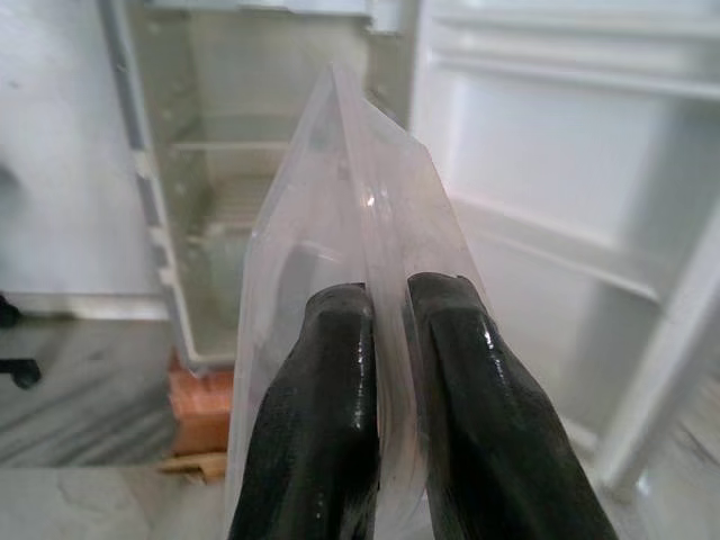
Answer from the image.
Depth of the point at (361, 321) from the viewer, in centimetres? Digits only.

7.2

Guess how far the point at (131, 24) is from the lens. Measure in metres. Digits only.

0.607

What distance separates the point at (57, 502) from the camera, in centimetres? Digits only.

89.5

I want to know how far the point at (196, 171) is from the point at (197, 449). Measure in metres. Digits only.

0.565

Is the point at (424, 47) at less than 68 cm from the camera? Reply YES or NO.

YES.

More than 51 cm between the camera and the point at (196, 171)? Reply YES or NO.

YES.

